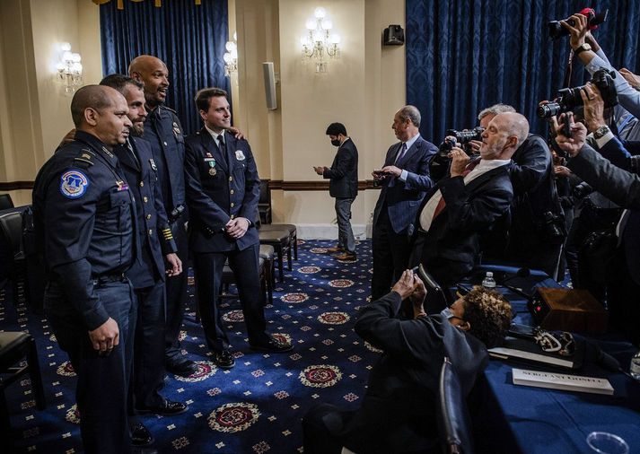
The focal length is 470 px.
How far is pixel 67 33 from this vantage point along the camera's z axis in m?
7.29

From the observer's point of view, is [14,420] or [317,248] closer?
[14,420]

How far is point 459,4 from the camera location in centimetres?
633

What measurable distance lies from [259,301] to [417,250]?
3.29 feet

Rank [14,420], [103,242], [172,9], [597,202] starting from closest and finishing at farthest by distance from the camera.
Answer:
1. [103,242]
2. [14,420]
3. [597,202]
4. [172,9]

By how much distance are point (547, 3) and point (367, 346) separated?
5682mm

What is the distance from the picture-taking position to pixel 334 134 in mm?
5410

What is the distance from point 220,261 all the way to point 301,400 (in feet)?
2.95

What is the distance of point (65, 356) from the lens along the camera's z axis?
2973 mm

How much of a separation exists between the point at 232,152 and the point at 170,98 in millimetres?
5402

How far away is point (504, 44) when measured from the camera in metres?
6.37

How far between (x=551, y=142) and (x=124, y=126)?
1.83m

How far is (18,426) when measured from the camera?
222 cm

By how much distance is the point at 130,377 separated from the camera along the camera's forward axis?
2.05 m

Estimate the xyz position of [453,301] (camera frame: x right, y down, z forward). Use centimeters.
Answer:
(59, 32, 205)

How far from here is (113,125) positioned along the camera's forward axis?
5.46ft

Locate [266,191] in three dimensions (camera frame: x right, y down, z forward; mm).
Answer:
(-771, -507, 6707)

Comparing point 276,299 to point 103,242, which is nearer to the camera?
point 103,242

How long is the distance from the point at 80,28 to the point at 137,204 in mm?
7115

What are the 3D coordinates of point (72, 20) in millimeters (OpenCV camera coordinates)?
(-3921, -3274, 7418)

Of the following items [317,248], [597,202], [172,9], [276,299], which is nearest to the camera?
[597,202]

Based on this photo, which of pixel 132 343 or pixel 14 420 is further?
pixel 14 420

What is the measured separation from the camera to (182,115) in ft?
24.7
